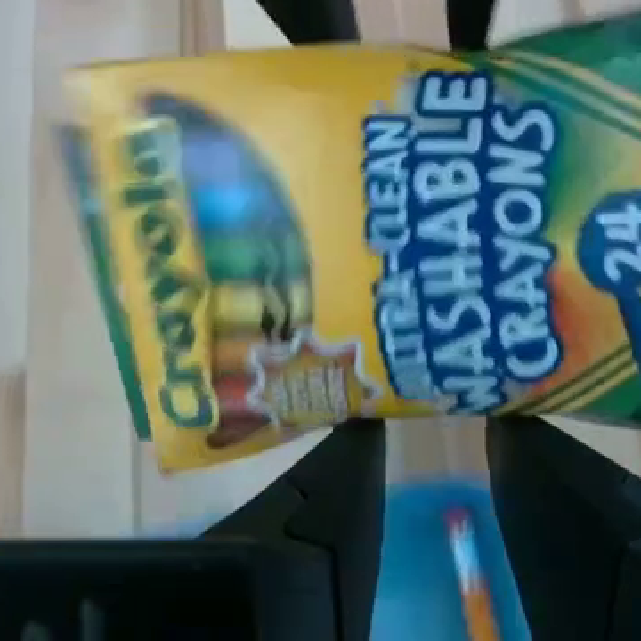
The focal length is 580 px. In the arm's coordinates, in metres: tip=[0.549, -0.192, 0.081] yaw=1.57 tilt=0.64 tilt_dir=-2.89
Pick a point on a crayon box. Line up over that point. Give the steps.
Crayon box: at (394, 250)
Spot straight below the gripper: (434, 426)
Gap right in the picture ≈ 0.000 m
Gap up in the picture ≈ 0.018 m
Picture right, in the arm's axes = (cos(yaw), sin(yaw)) = (cos(1.57), sin(1.57)) = (0.001, 1.000)
Picture up, in the arm's axes = (-sin(yaw), cos(yaw)) = (-1.000, 0.001)
Move = gap right · picture right + gap up · picture up = 0.000 · (0.001, 1.000) + 0.018 · (-1.000, 0.001) = (-0.018, 0.000) m
Target = tip + move = (0.549, -0.192) + (-0.018, 0.000) = (0.531, -0.192) m
Length of the move = √((-0.018)² + 0.000²) = 0.018 m
Lined up before the move (within 0.02 m)? 0.018 < 0.02, so yes
